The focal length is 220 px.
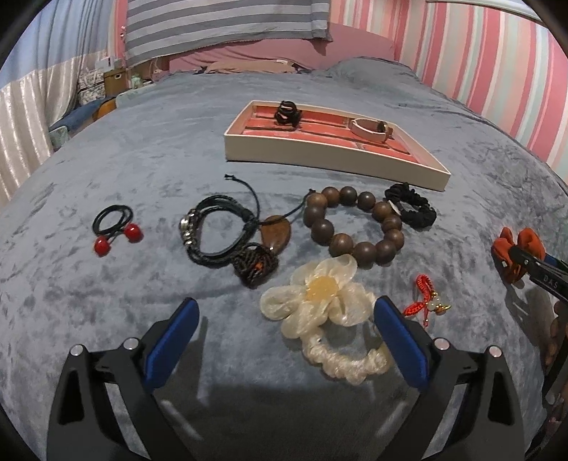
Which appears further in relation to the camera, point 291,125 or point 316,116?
point 316,116

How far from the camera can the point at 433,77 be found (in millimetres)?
1090

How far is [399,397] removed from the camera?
0.301 ft

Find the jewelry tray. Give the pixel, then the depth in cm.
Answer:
[321,158], 26.2 cm

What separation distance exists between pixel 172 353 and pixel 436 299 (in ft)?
0.618

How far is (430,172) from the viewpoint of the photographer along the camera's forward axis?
0.260 m

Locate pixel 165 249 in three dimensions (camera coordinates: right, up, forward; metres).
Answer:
(-0.096, -0.015, 0.162)

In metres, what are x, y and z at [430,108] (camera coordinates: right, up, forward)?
(0.560, 0.471, 0.614)

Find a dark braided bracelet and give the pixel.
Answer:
(213,228)

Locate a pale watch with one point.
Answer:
(369, 129)

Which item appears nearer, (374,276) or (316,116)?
(374,276)

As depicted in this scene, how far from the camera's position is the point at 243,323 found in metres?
0.127

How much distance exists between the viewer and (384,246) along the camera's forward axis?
6.49 inches

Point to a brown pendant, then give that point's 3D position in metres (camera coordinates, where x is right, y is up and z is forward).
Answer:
[276,233], at (-0.006, -0.002, 0.176)

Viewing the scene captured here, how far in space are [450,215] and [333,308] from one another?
0.796 feet

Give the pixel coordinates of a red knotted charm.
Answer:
(425, 300)

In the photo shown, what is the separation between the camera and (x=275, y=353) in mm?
114

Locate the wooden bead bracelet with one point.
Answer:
(353, 224)

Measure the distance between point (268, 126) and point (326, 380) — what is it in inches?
15.53

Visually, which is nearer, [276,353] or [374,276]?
[276,353]

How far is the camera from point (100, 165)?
0.263m

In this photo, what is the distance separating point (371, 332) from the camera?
12.7cm

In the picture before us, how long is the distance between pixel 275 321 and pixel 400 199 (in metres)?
0.203
